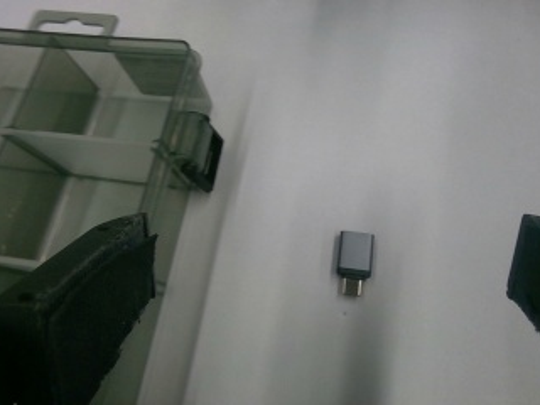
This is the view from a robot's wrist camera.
Estimate how far from the lens the white table at (448, 127) is.
Answer:
0.174 meters
How far from the surface at (513, 178) is the white table at (448, 127)?
Answer:
0.039 meters
Is the surface at (306, 54) nearer to the camera than the surface at (421, 147), or the other way round?
Answer:
The surface at (421, 147)
